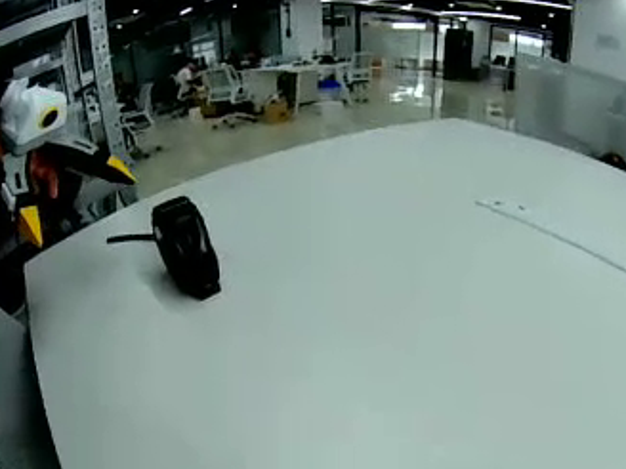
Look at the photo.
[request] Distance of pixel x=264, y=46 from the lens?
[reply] 552.3 centimeters
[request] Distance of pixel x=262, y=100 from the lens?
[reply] 439.7 centimeters
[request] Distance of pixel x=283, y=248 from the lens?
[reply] 45.7 centimeters
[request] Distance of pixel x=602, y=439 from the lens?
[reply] 19.7 centimeters
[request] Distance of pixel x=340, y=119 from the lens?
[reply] 381.0 centimeters
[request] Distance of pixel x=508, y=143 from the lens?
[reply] 80.6 centimeters
